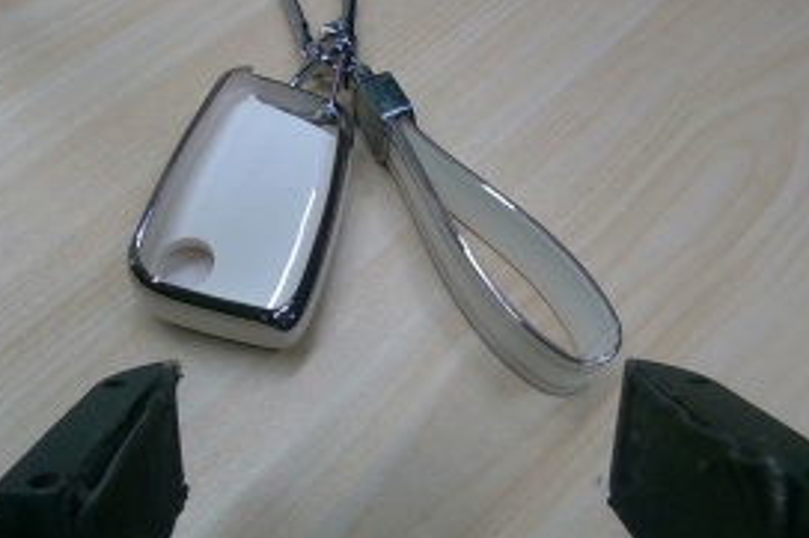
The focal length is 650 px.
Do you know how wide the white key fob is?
Something like 4 cm.

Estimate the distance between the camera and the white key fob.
I'd estimate 14 cm.

